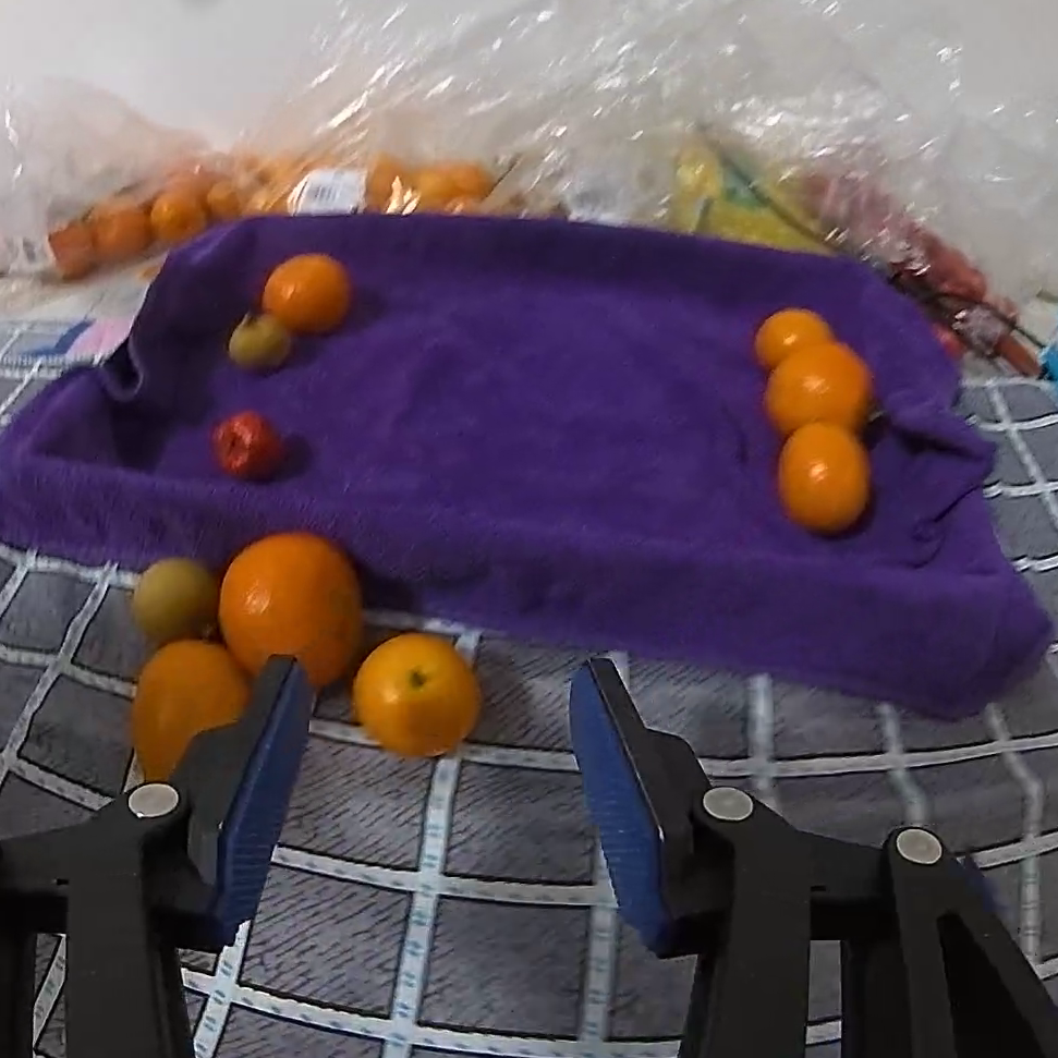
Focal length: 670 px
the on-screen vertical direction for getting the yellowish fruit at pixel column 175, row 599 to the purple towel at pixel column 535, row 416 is up
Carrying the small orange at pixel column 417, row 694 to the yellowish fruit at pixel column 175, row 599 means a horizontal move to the left in the frame.
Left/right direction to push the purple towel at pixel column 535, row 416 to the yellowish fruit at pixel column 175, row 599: left.
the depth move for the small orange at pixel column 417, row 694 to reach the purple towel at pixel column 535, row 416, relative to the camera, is farther
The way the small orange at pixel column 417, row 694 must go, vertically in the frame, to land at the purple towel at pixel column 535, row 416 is up.
